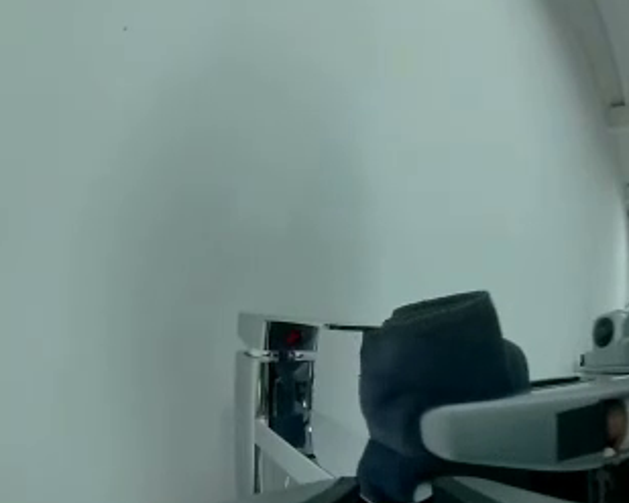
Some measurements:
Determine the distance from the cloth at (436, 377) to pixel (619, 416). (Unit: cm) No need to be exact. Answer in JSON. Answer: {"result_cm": 8}
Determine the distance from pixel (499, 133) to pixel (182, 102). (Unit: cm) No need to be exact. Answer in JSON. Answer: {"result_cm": 56}
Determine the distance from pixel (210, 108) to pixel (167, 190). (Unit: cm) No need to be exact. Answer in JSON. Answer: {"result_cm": 8}
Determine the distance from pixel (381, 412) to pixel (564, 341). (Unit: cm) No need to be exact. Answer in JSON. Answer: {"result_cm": 104}
